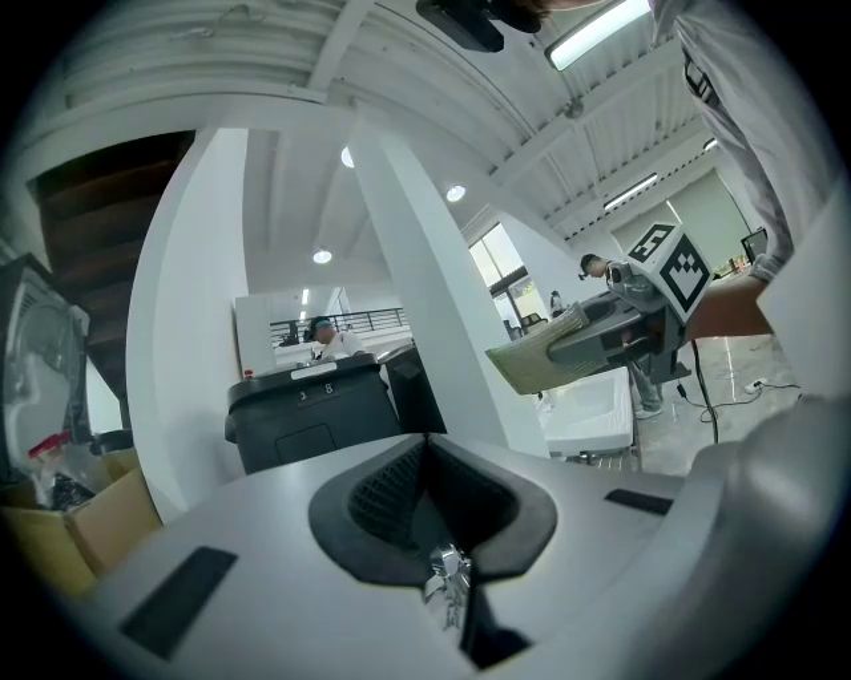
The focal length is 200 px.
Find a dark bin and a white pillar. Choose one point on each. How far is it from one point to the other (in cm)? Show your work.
Dark bin: at (313, 412), depth ≈ 53.6 cm
White pillar: at (427, 292), depth ≈ 65.8 cm
Difference across the image ≈ 50.8 cm
Depth difference = 65.8 - 53.6 = 12.2 cm
Distance = sqrt(difference across the image^2 + depth difference^2) = sqrt(50.8^2 + 12.2^2) = 52.2 cm
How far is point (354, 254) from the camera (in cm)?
422.3
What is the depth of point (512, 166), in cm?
174.3
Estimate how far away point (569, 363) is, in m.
0.18
